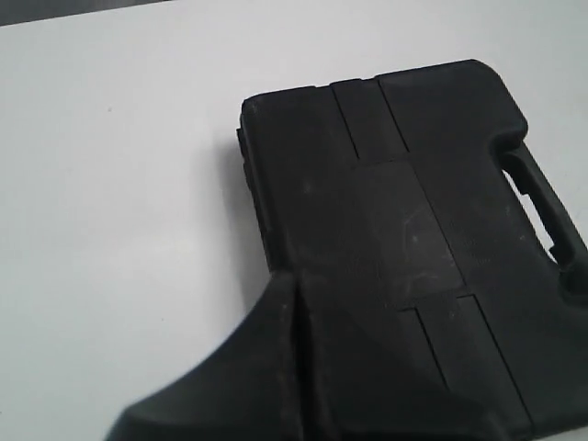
Input: How far into the scene is pixel x=84, y=149, counting from the camera? Round it. Tell me briefly.
Output: Relative to the camera, pixel x=84, y=149 sits at a depth of 38 centimeters.
Input: How far into the scene is pixel x=104, y=369, counting from the camera? Round it. Tell me briefly.
Output: Relative to the camera, pixel x=104, y=369 sits at a depth of 30 centimeters.
Input: How far into the scene is pixel x=392, y=259, counting from the camera? Round it. Tell me briefly.
Output: Relative to the camera, pixel x=392, y=259 sits at a depth of 28 centimeters.
Input: How far into the scene is pixel x=447, y=268, counting from the camera? Round it. Tell me briefly.
Output: Relative to the camera, pixel x=447, y=268 sits at a depth of 28 centimeters.
Input: How far into the scene is pixel x=374, y=377, counting from the camera? Round it. Tell me briefly.
Output: Relative to the camera, pixel x=374, y=377 sits at a depth of 7 centimeters.
Input: How far into the scene is pixel x=562, y=26, counting from the camera? Round it. Tell me briefly.
Output: Relative to the camera, pixel x=562, y=26 sits at a depth of 46 centimeters.
